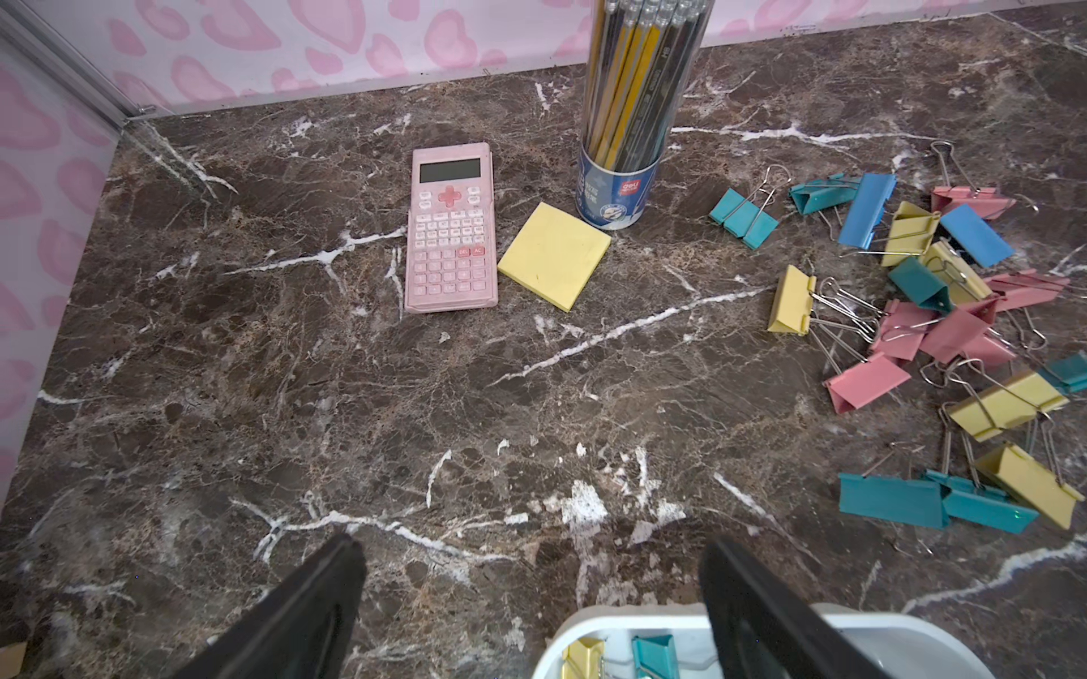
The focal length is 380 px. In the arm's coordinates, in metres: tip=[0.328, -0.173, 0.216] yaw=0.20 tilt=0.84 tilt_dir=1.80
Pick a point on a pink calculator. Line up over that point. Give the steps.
Pink calculator: at (450, 231)
Where the gripper would land: (540, 516)
Gap right in the picture ≈ -0.080 m
Gap up in the picture ≈ 0.224 m
Picture right, in the arm's axes = (cos(yaw), sin(yaw)) = (cos(0.20), sin(0.20)) = (0.980, 0.199)
Picture up, in the arm's axes = (-sin(yaw), cos(yaw)) = (-0.199, 0.980)
Move = gap right × picture right + gap up × picture up = -0.080 × (0.980, 0.199) + 0.224 × (-0.199, 0.980) = (-0.123, 0.204) m
Target = tip + move = (0.328, -0.173) + (-0.123, 0.204) = (0.205, 0.031) m
Length of the move = √((-0.123)² + 0.204²) = 0.238 m
Lined up already (within 0.02 m)? 0.238 ≥ 0.02, so no
